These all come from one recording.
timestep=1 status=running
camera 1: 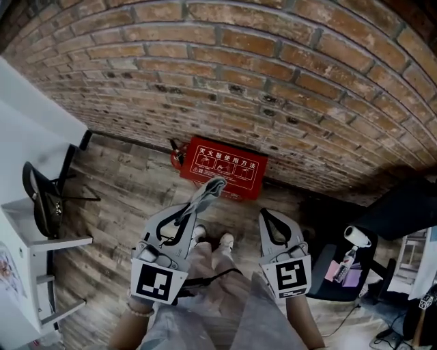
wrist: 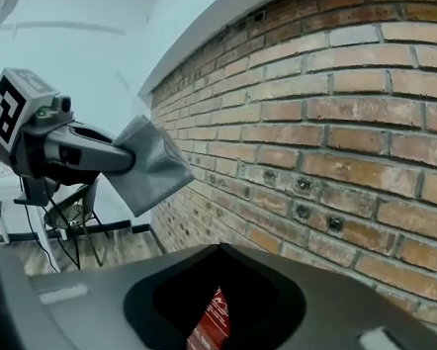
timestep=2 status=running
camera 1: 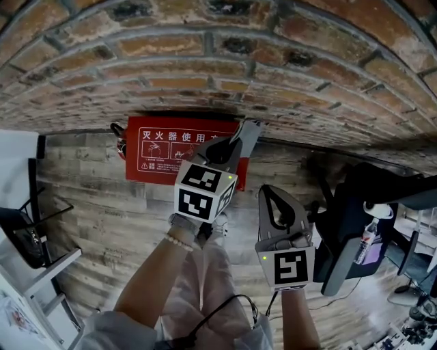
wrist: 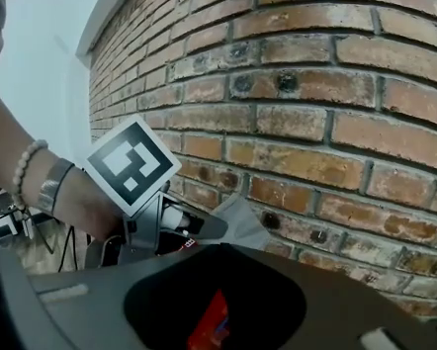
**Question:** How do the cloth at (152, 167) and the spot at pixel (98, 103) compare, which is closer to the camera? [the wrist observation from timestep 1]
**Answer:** cloth at (152, 167)

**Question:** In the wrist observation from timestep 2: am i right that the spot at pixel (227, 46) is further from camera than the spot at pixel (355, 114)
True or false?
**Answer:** True

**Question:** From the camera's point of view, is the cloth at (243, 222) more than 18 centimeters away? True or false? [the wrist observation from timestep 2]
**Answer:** True

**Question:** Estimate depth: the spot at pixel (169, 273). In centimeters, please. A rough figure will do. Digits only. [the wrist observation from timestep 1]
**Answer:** 7

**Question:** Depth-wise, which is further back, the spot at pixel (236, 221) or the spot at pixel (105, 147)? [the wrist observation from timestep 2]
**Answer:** spot at pixel (236, 221)

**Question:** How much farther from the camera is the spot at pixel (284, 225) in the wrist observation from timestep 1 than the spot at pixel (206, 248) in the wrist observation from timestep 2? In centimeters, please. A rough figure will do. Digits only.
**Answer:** 26

